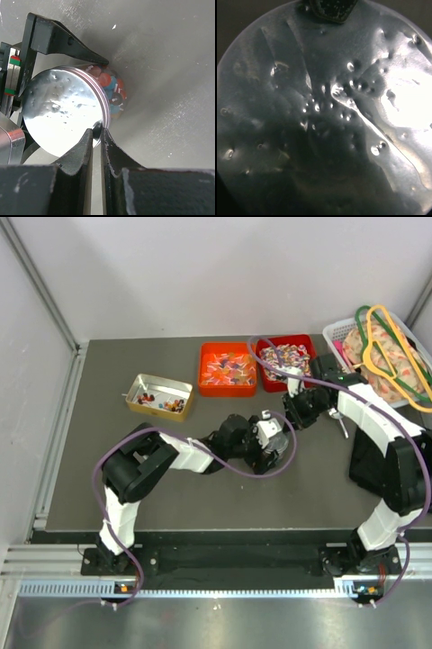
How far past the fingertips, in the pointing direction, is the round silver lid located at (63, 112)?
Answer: 0.7 in forward.
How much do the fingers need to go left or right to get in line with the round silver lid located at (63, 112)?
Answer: My estimate is 1.2 in to the left.
